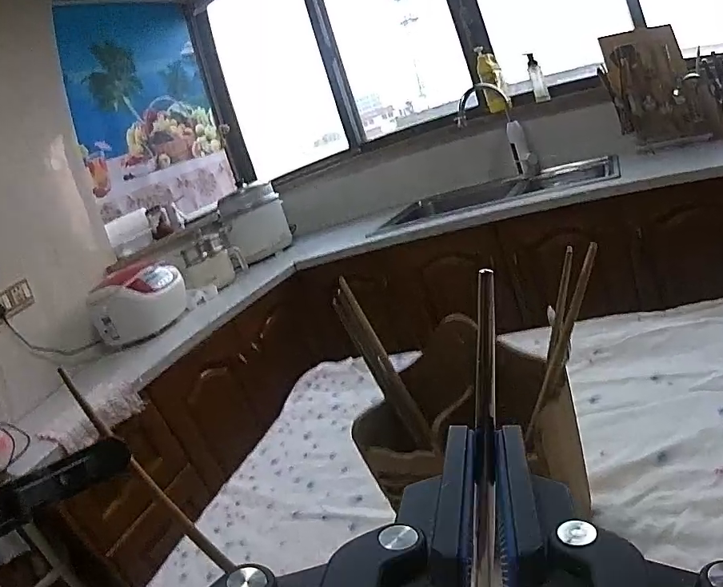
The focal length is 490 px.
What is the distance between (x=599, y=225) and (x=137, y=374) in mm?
1234

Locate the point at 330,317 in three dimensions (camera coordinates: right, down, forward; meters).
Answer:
(-0.104, 0.078, 1.646)

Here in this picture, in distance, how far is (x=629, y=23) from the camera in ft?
5.021

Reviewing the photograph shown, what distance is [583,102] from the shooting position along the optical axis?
62.63 inches

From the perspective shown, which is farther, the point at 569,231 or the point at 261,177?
the point at 261,177

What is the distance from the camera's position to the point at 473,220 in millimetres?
1323

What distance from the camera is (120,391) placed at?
39.72 inches

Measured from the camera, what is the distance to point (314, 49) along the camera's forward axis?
208.8 cm

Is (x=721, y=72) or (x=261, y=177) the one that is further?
(x=261, y=177)

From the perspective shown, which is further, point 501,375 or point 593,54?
point 593,54

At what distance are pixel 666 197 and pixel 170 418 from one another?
1378 millimetres

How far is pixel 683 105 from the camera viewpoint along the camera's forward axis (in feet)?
4.268

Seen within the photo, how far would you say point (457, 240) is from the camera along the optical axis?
1.369 metres

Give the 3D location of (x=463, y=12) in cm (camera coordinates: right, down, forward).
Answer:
(36.0, -116.8, 177.2)

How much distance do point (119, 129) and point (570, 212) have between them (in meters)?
1.768

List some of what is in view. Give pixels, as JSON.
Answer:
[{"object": "thin dark metal-looking chopstick", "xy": [485, 355]}]

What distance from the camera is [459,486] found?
0.298 feet

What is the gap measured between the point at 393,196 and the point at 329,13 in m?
0.929
